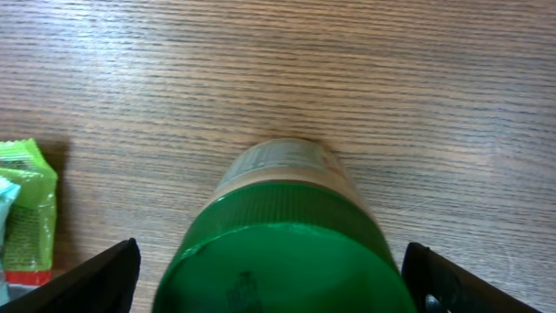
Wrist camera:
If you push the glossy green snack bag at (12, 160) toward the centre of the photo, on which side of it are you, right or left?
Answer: Left.
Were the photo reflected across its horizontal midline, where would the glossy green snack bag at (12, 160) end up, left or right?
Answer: Left.
